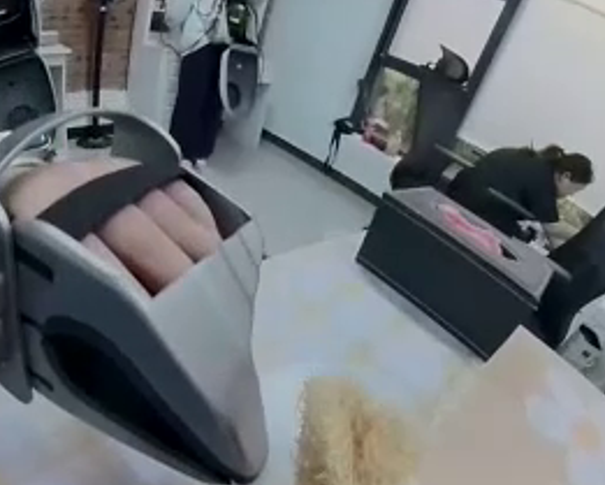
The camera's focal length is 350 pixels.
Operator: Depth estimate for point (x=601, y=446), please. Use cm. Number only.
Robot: 26.0
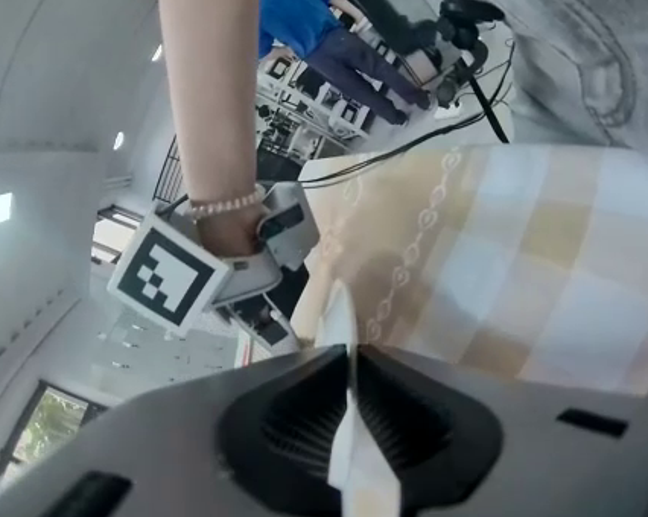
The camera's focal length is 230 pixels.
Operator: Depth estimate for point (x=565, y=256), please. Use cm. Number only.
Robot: 7.4
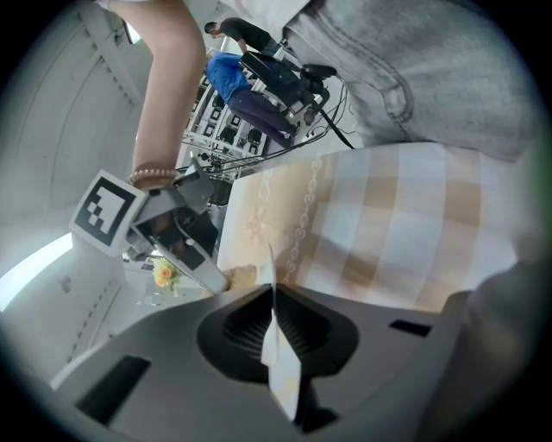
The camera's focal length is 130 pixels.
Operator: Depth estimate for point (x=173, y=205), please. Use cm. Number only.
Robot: 10.5
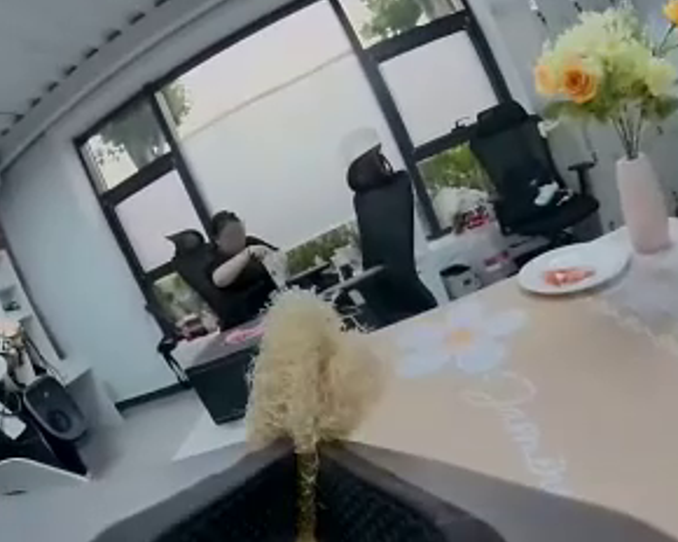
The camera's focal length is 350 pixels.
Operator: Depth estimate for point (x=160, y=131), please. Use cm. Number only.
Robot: 266.3
